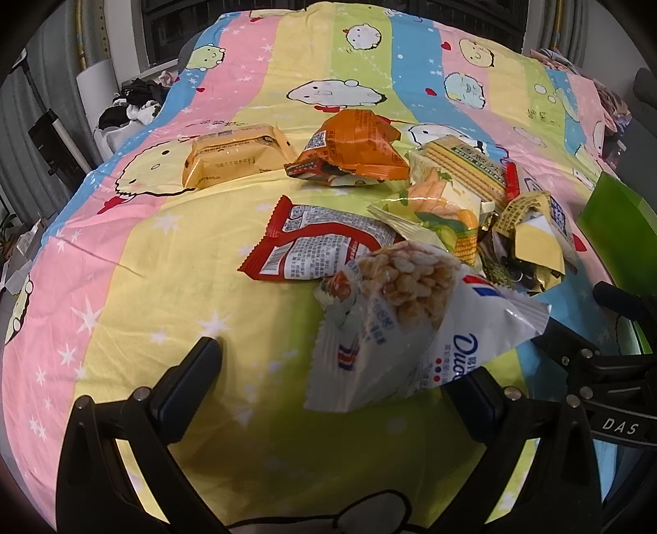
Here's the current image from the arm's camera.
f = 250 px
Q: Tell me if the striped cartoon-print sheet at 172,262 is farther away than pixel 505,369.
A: yes
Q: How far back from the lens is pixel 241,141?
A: Its depth is about 17.3 cm.
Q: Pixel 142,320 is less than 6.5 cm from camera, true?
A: no
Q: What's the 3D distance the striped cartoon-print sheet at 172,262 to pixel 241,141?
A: They're about 10.9 cm apart.
